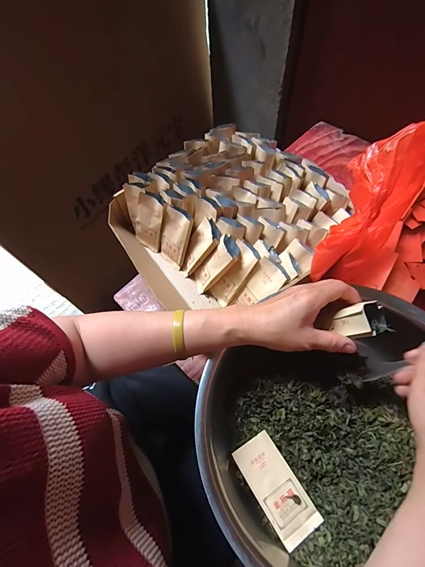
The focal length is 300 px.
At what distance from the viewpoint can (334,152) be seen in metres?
0.656

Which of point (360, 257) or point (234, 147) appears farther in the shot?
point (234, 147)

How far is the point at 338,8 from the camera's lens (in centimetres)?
57.2

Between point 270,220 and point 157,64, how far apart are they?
3.216 ft

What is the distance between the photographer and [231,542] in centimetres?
28.8

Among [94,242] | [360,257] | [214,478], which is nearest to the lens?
[214,478]

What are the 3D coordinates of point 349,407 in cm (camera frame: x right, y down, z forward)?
(16.6, 15.0, 36.6)

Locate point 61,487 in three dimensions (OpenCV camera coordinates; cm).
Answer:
(-11.3, 15.2, 22.4)

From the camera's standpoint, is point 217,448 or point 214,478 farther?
point 217,448

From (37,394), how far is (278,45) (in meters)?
0.787

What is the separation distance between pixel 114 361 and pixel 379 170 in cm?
35.5

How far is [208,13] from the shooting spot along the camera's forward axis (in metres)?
0.736

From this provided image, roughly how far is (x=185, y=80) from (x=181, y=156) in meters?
0.894

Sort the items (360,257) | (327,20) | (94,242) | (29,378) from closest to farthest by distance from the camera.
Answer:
(29,378) → (360,257) → (327,20) → (94,242)

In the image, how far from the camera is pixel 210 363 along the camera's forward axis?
0.368 m

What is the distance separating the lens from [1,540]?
0.182m

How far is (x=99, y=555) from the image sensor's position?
0.227 metres

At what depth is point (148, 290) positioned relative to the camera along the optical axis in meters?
0.527

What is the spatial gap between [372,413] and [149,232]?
0.427 meters

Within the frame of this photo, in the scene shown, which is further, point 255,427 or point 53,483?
point 255,427

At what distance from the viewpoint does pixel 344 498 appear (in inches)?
13.79

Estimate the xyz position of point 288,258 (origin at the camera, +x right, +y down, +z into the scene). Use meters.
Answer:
(0.114, -0.038, 0.450)

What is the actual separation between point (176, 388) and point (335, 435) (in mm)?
241
